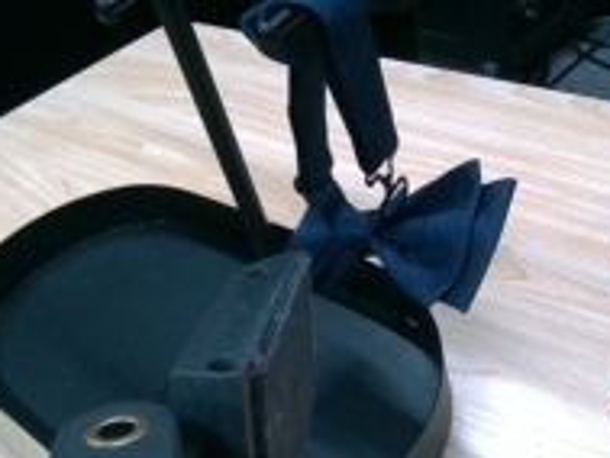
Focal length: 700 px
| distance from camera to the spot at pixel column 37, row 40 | 0.862 metres. |
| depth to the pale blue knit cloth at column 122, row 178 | No pale blue knit cloth in view. |
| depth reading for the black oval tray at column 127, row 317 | 0.401 metres. |
